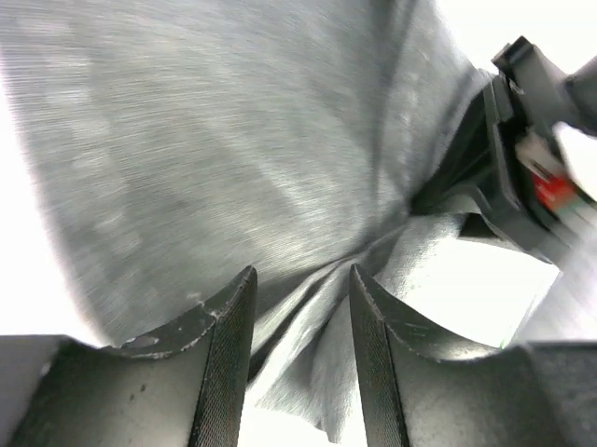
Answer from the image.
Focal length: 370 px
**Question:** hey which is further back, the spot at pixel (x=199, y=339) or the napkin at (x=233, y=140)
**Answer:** The napkin at (x=233, y=140).

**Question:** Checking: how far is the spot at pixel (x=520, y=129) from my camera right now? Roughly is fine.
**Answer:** About 0.14 meters.

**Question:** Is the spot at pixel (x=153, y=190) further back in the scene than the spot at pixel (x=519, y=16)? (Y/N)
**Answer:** N.

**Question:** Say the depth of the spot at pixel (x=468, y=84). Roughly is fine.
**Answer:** About 0.25 meters.

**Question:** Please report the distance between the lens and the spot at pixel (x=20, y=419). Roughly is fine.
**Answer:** About 0.03 meters.

